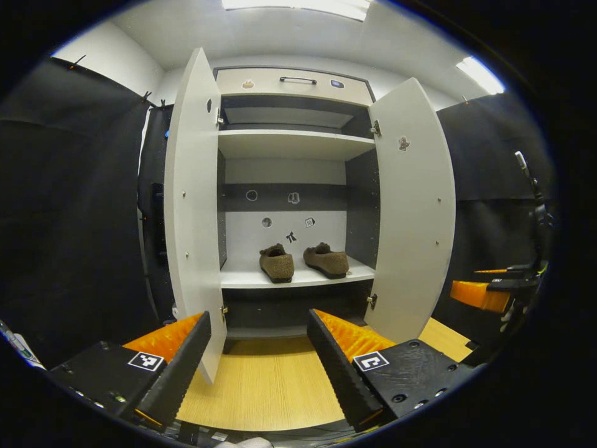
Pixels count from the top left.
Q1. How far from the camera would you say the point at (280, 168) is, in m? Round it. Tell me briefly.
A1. 0.73 metres, roughly.

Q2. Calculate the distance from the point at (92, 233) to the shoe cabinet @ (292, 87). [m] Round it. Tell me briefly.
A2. approx 1.07 metres

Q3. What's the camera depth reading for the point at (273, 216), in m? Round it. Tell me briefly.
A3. Approximately 0.74 metres.

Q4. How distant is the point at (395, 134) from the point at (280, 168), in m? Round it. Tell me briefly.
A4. Around 0.44 metres.

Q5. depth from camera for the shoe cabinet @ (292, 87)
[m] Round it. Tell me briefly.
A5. Maybe 0.47 metres.

